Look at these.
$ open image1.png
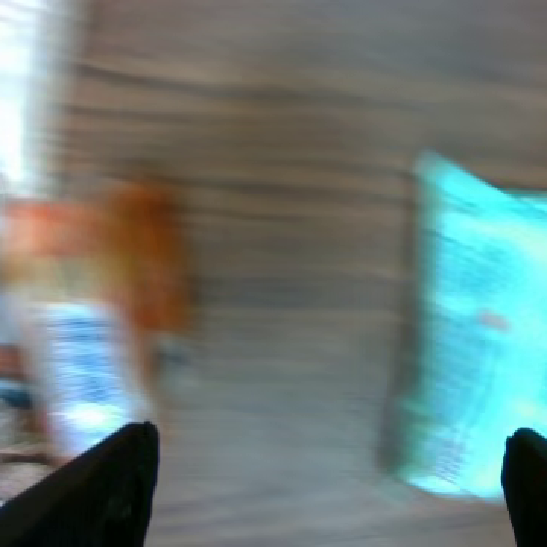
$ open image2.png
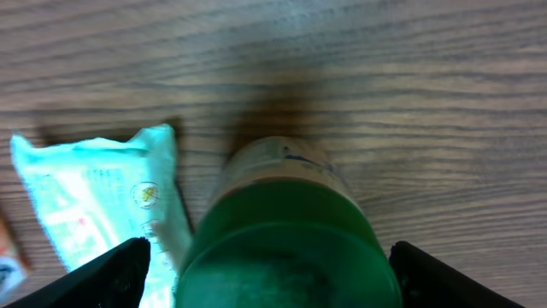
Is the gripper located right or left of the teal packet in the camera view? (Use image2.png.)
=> Right.
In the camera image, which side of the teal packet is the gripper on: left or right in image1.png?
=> Left.
